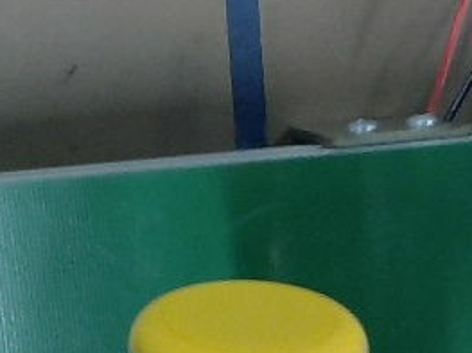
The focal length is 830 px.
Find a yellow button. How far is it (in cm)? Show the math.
Position in the image: (248, 350)
Edge pixels: (130, 349), (367, 349)
Size in the image = 367 − 130 = 237 px
True size ≈ 4.3 cm
Depth = focal length × true size / size in the image = 830 × 4.3 / 237 = 15.1 cm
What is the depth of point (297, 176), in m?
0.20
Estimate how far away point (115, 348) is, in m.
0.20
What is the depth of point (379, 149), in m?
0.19
